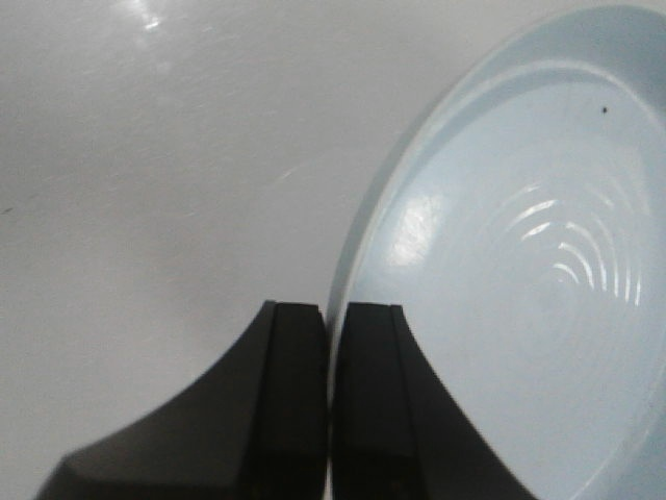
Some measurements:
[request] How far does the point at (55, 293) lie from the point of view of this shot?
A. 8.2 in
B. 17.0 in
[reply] A.
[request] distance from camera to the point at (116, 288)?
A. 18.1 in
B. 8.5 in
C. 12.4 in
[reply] B.
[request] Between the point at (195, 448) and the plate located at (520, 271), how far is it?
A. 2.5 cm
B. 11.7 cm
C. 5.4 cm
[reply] B.
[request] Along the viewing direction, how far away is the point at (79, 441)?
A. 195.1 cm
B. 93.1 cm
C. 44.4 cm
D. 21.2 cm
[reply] D.
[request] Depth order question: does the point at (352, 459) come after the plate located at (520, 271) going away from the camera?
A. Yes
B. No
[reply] B.
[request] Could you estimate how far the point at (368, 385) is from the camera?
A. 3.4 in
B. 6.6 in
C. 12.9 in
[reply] A.
